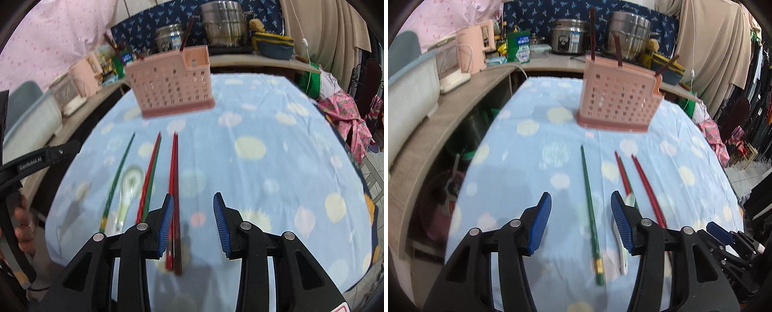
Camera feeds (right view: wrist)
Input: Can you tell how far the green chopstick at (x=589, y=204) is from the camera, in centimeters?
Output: 20.9
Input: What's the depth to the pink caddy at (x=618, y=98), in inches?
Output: 10.7
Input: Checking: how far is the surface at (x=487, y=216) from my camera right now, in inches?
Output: 6.7
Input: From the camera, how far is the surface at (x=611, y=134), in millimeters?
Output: 317
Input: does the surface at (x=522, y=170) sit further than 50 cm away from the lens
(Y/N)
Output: N
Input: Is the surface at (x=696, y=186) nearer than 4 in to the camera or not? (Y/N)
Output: N
